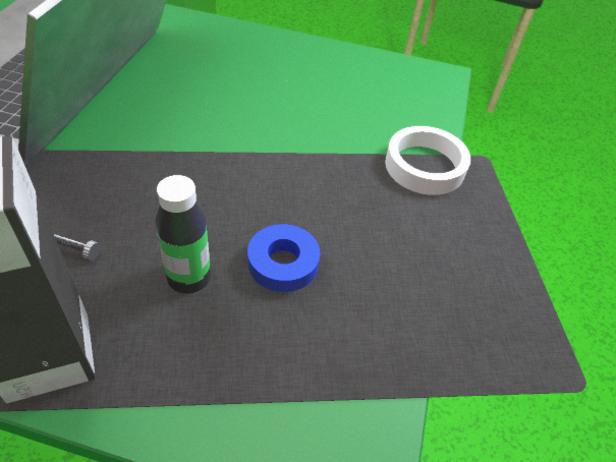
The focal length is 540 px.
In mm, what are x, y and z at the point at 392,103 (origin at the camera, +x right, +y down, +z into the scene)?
(116, -175, 745)

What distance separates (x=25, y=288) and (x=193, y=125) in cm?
37.9

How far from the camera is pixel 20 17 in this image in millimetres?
791

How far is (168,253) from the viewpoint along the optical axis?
0.472m

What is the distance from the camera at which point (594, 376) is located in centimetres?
144.2

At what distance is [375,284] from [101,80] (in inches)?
17.28

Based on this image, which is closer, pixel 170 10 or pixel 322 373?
pixel 322 373

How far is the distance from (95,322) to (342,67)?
50.7 cm

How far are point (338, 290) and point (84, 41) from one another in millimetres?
371

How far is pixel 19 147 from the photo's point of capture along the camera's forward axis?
0.573 meters

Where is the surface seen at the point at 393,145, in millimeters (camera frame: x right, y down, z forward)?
(102, -102, 646)

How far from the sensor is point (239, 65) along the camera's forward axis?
777 millimetres

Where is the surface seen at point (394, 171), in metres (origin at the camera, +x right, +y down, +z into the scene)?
(0.101, -0.070, 0.635)

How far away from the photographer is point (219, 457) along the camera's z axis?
418mm

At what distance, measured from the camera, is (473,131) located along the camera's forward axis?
210.6cm

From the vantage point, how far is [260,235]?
543 mm

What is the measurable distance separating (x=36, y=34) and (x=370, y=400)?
0.421 m

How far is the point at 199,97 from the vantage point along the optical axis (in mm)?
720

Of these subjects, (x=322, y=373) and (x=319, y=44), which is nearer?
(x=322, y=373)

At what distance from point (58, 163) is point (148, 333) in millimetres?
257
